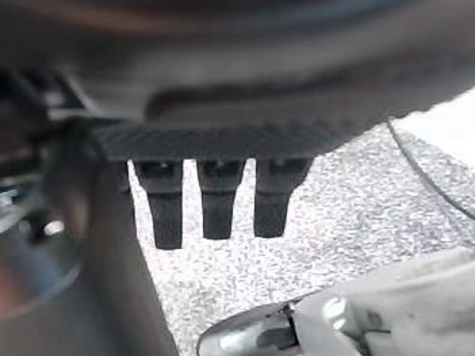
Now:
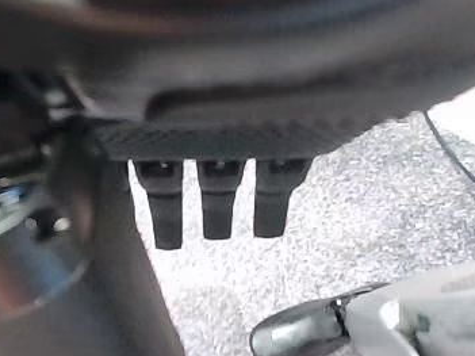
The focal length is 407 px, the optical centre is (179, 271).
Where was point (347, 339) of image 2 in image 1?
[299, 346]
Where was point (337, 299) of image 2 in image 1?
[290, 303]
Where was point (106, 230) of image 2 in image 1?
on the gripper
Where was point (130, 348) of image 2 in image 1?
on the gripper
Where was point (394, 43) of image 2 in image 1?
on the gripper
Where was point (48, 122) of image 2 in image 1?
on the gripper
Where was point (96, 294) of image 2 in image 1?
on the gripper
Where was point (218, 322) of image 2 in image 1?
hidden
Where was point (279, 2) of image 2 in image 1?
on the gripper
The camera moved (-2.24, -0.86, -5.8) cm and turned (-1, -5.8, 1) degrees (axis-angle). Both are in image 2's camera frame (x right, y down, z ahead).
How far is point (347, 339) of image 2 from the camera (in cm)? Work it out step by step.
Same point in image 1: (299, 346)
Lens distortion: small
Without the rotation = (299, 346) rotated by (1, 5.8, -1) degrees = (346, 339)
Disparity in x = 346 − 347 = -1 px, too small to triangulate
Depth by eye ≈ 51.1 cm
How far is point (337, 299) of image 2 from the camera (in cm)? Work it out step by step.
Same point in image 1: (290, 303)
Lens distortion: small
Without the rotation = (290, 303) rotated by (1, 5.8, -1) degrees = (336, 294)
Disparity in y = 294 − 299 = -5 px, too small to triangulate
Depth by eye ≈ 51.7 cm
